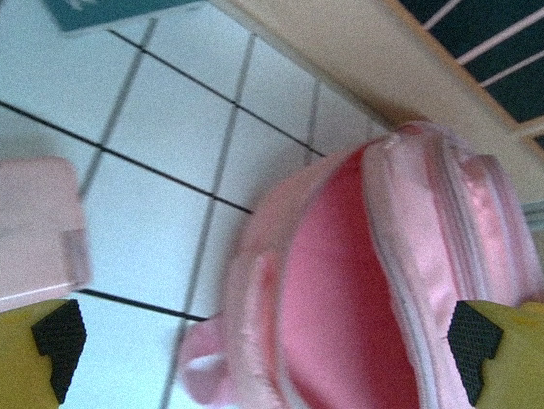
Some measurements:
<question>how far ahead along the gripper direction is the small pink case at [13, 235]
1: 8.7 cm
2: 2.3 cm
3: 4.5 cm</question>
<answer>1</answer>
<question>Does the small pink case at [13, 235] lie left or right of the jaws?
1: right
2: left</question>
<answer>2</answer>
